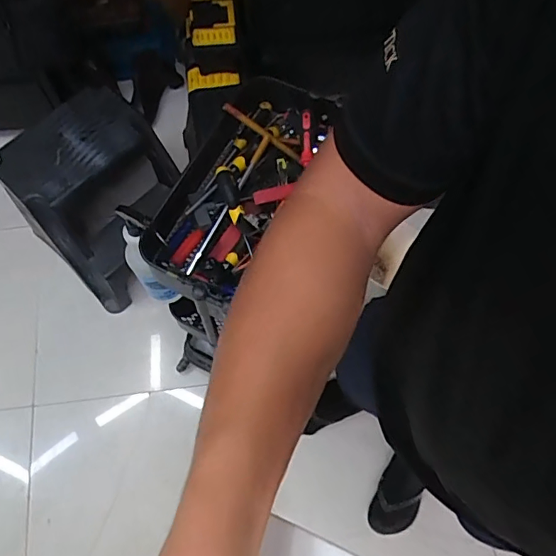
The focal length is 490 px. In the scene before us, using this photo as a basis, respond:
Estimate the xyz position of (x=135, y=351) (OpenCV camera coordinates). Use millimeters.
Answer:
(-445, 227, 1494)

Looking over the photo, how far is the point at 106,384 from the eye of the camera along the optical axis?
1460 mm

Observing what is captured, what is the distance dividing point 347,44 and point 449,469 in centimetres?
143.5

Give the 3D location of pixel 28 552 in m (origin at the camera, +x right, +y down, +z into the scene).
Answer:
(-0.651, 0.713, 1.248)

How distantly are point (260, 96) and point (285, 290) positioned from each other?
2.322 ft

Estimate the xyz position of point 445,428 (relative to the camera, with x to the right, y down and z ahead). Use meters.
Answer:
(0.126, 0.114, 0.386)

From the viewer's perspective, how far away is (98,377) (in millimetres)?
1457

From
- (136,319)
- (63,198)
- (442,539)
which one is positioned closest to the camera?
(63,198)

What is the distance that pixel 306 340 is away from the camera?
278mm

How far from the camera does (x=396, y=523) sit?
1321mm

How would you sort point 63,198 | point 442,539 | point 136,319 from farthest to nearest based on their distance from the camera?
point 136,319
point 442,539
point 63,198

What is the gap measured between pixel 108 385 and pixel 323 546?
1346 millimetres

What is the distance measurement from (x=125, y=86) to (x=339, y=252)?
71.53 inches

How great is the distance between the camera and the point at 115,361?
1.479 meters

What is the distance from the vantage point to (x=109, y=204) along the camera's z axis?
148.5 cm

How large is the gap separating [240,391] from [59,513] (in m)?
1.301

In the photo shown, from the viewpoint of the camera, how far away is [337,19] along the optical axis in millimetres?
1440

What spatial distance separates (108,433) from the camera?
1.349 m

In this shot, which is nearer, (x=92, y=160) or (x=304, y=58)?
(x=92, y=160)

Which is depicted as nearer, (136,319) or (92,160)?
(92,160)

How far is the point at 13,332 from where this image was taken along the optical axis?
4.797 ft

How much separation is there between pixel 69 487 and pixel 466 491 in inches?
47.84

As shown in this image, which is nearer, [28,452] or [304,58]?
[28,452]
